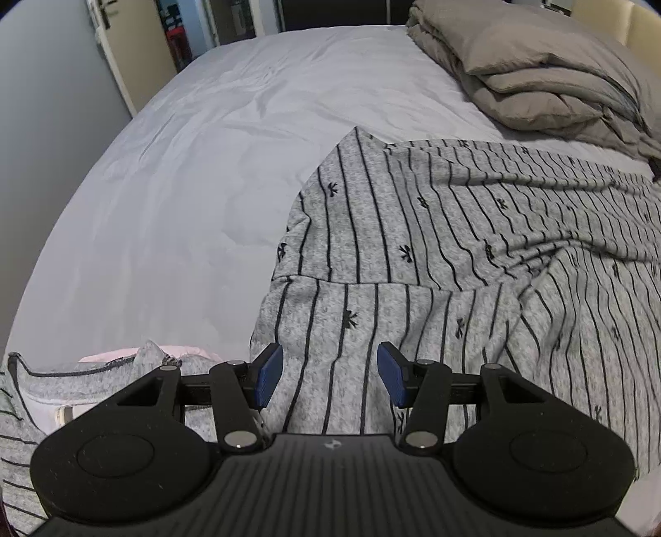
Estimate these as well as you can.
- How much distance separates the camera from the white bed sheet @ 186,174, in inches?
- 18 in
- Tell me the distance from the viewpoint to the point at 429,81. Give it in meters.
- 0.60 m
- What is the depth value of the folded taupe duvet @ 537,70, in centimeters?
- 42 cm
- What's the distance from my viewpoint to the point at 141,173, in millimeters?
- 483 mm
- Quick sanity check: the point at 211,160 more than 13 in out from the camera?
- yes
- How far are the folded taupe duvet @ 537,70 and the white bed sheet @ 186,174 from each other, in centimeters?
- 71 cm
